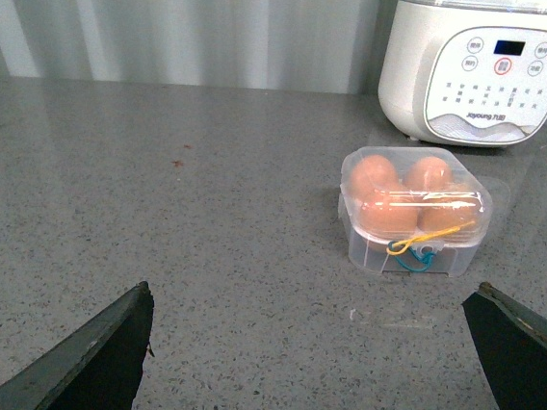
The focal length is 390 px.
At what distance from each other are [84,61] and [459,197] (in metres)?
0.713

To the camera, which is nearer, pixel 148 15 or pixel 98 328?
pixel 98 328

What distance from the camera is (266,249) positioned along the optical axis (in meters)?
0.303

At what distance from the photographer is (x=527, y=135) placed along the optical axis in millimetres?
465

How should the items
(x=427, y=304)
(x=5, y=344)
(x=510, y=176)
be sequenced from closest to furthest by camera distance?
1. (x=5, y=344)
2. (x=427, y=304)
3. (x=510, y=176)

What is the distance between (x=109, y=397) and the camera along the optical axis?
0.078m

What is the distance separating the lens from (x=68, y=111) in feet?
1.900

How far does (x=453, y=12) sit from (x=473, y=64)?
6.1cm

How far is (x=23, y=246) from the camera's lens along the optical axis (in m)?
0.295

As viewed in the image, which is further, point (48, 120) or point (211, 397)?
point (48, 120)

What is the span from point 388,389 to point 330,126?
1.398 ft

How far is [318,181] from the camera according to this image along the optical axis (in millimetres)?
409

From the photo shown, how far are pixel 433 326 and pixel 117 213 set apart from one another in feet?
0.886

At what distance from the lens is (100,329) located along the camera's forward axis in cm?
7.8

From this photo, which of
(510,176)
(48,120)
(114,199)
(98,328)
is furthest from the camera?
(48,120)

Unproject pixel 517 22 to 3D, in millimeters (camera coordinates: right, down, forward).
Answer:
(261, -195, 412)

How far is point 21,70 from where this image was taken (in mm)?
737

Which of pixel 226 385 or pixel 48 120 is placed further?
pixel 48 120

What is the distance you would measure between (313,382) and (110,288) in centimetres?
14.9

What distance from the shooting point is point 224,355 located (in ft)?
0.710

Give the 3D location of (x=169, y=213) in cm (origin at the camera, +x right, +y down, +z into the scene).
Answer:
(-9.4, 0.7, 34.5)

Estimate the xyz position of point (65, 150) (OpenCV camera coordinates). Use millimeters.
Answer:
(-245, -64, 453)

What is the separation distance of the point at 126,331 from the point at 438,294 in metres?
0.240
